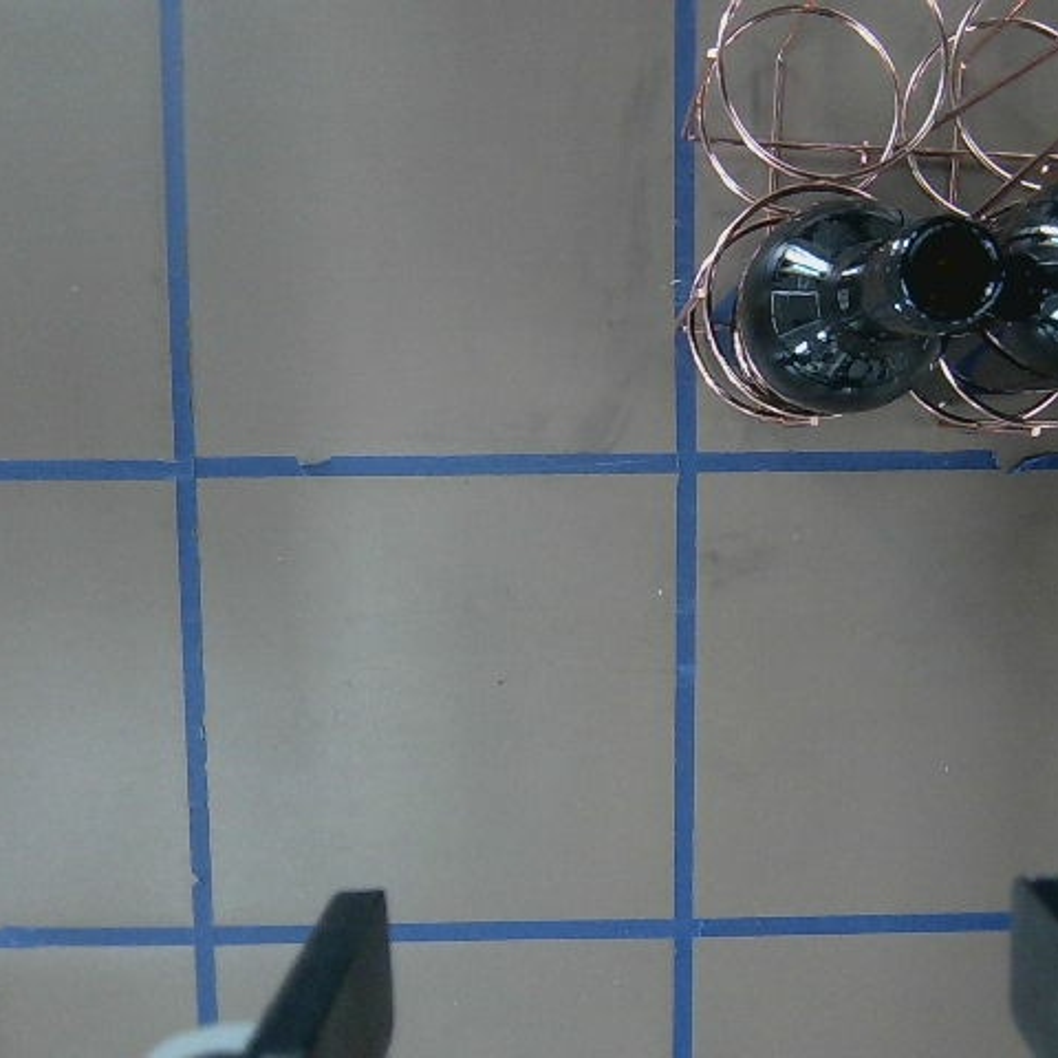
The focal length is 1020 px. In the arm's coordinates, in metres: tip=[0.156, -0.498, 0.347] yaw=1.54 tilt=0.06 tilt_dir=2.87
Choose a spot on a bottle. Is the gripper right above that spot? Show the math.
Bottle: pixel (849, 296)
Spot straight below the gripper: (635, 619)
Gap right in the picture ≈ 0.058 m
Gap up in the picture ≈ 0.121 m
Picture right, in the arm's axes = (cos(yaw), sin(yaw)) = (cos(1.54), sin(1.54)) = (0.031, 1.000)
Picture up, in the arm's axes = (-sin(yaw), cos(yaw)) = (-1.000, 0.031)
Move = gap right × picture right + gap up × picture up = 0.058 × (0.031, 1.000) + 0.121 × (-1.000, 0.031) = (-0.119, 0.062) m
New position = tip + move = (0.156, -0.498) + (-0.119, 0.062) = (0.037, -0.436) m
Distance to move = √((-0.119)² + 0.062²) = 0.134 m
Lined up (within 0.02 m)? 0.134 ≥ 0.02, so no
